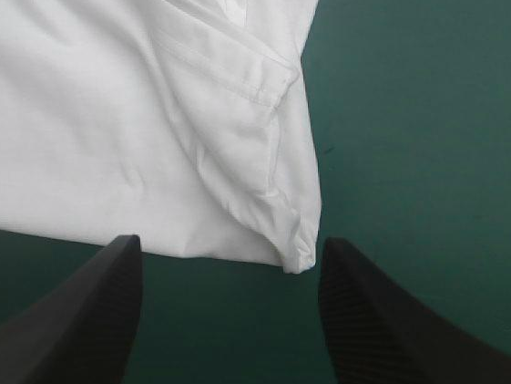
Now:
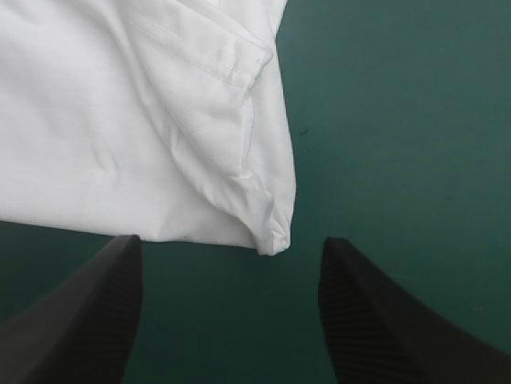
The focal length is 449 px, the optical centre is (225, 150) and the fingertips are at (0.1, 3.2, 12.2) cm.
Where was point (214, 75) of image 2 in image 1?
[241, 94]
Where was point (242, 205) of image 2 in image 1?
[268, 223]
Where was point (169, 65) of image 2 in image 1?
[197, 85]
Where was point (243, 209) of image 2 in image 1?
[269, 226]
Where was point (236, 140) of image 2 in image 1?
[262, 159]
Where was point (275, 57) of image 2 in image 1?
[301, 77]
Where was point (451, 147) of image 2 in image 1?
[479, 164]
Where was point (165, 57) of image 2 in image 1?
[193, 77]
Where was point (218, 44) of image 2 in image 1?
[245, 65]
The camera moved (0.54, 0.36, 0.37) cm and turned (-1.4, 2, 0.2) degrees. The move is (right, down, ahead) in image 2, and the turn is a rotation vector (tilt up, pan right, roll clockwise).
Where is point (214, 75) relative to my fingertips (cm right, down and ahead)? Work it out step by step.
In image 1: (241, 94)
Lens distortion: small
Corrected for the turn = (241, 94) rotated by (1.4, -2, -0.2) degrees = (225, 83)
Disparity in x = 225 − 214 = 11 px
Pixels from centre = 225 − 225 = 0 px
Depth = (focal length × move right − pixels from centre × move ahead) ÷ disparity = (449 × 0.54 − 0 × 0.37) ÷ 11 = (242.46 − 0) ÷ 11 = 242.46 ÷ 11 = 22.0 cm
Right of the camera = (x − centre x) × depth ÷ focal length = (214 − 225) × 22.0 ÷ 449 = -0.5 cm
Down from the camera = (y − centre y) × depth ÷ focal length = (75 − 150) × 22.0 ÷ 449 = -3.7 cm
From the fingertips = (right, down, depth) − fingertips = (-0.5, -3.7, 22.0) − (0.1, 3.2, 12.2) = (-0.6, -6.9, 9.8) cm
Between the fingers? no
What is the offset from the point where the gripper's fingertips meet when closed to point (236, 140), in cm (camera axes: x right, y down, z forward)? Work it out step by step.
In image 1: (262, 159)
Lens distortion: small
Corrected for the turn = (262, 159) rotated by (1.4, -2, -0.2) degrees = (246, 148)
Disparity in x = 246 − 236 = 10 px
Pixels from centre = 246 − 225 = 21 px
Depth = (focal length × move right − pixels from centre × move ahead) ÷ disparity = (449 × 0.54 − 21 × 0.37) ÷ 10 = (242.46 − 7.77) ÷ 10 = 234.69 ÷ 10 = 23.5 cm
Right of the camera = (x − centre x) × depth ÷ focal length = (236 − 225) × 23.5 ÷ 449 = 0.6 cm
Down from the camera = (y − centre y) × depth ÷ focal length = (140 − 150) × 23.5 ÷ 449 = -0.5 cm
From the fingertips = (right, down, depth) − fingertips = (0.6, -0.5, 23.5) − (0.1, 3.2, 12.2) = (0.5, -3.7, 11.3) cm
Between the fingers? no
